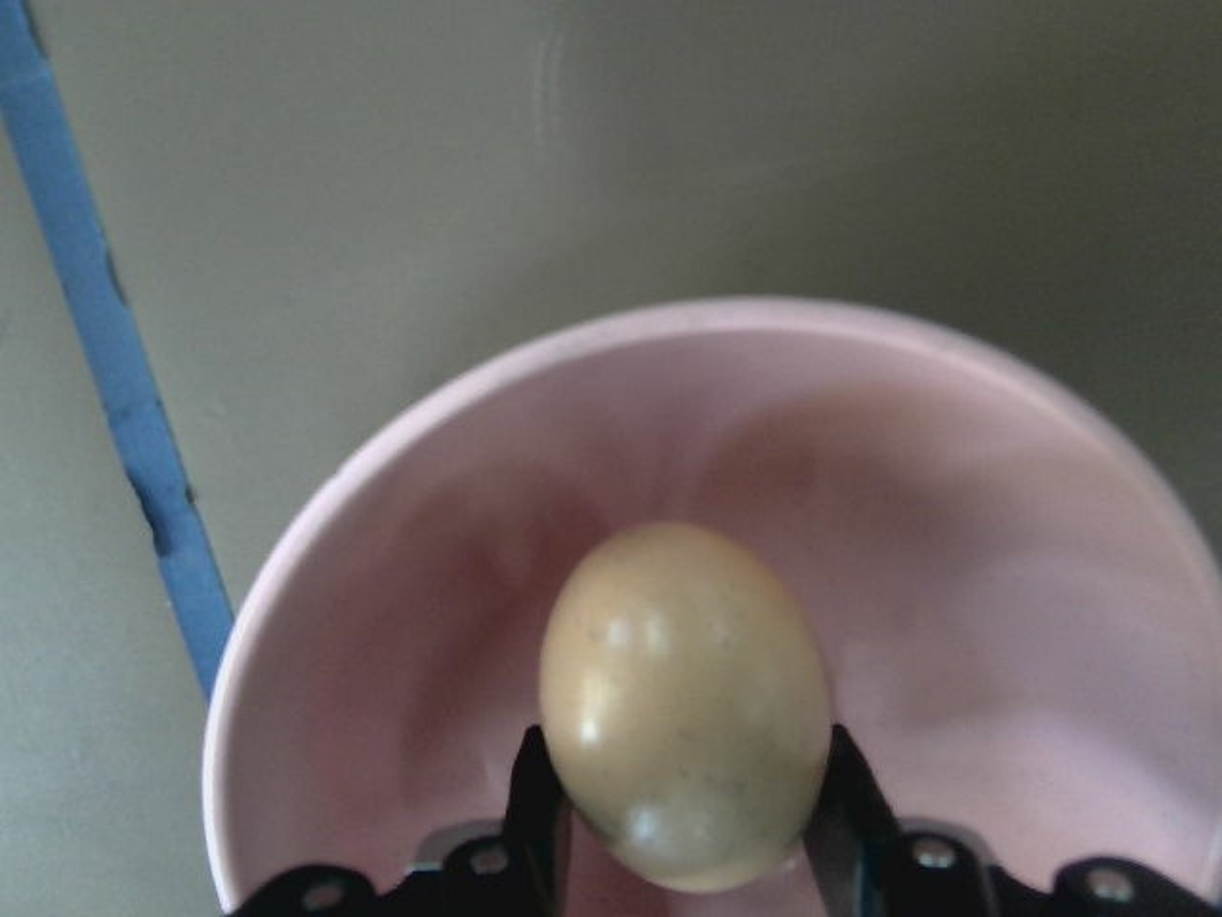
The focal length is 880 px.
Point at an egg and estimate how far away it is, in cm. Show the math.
Location: (684, 705)
Edge pixels: (550, 751), (820, 661)
Span in the image = √((820 − 550)² + (751 − 661)²) = 285 px
Physical span ≈ 4.3 cm
Depth = focal length × physical span ÷ span in the image = 880 × 4.3 ÷ 285 = 13.3 cm
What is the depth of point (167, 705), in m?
0.166
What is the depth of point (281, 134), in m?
0.142
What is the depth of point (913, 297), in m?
0.152
